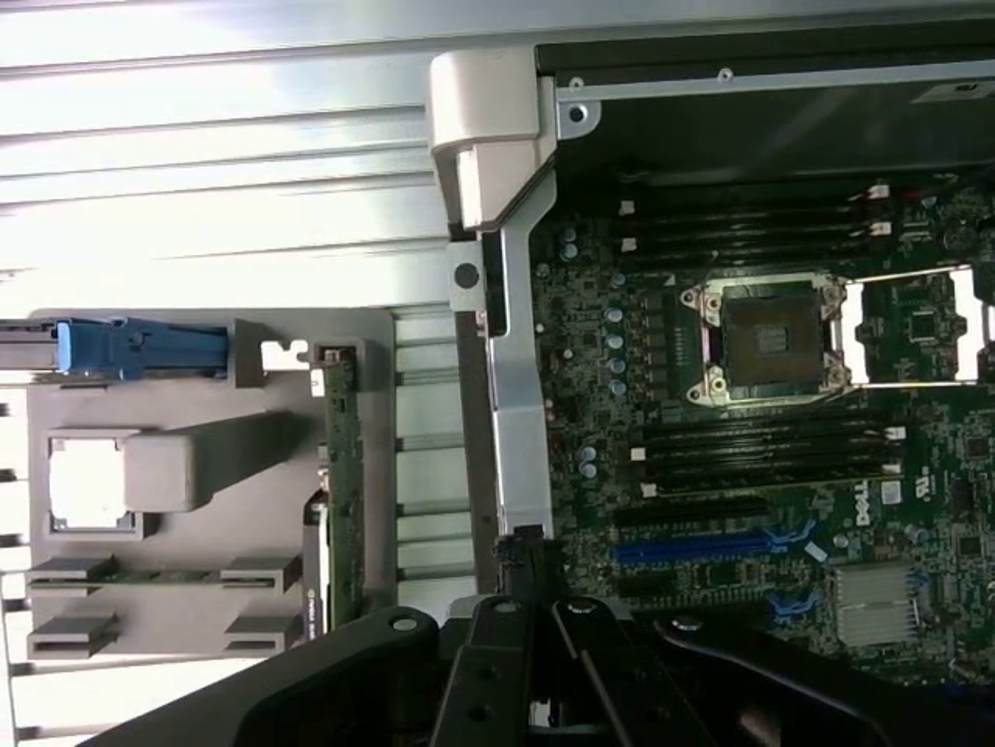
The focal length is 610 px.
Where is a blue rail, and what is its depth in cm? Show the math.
Location: (126, 347)
Edge pixels: (140, 319), (140, 378)
Span in pixels = 378 - 319 = 59 px
Actual span ≈ 2.4 cm
Depth = focal length × actual span / span in pixels = 610 × 2.4 / 59 = 24.8 cm
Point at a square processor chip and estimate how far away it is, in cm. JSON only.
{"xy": [86, 475], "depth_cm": 34.7}
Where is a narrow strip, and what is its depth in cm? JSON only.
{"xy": [339, 484], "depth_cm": 29.8}
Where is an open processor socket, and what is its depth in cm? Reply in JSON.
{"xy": [770, 333], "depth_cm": 35.1}
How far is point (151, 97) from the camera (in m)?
0.364
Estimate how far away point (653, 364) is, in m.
0.349
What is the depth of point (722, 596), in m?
0.357
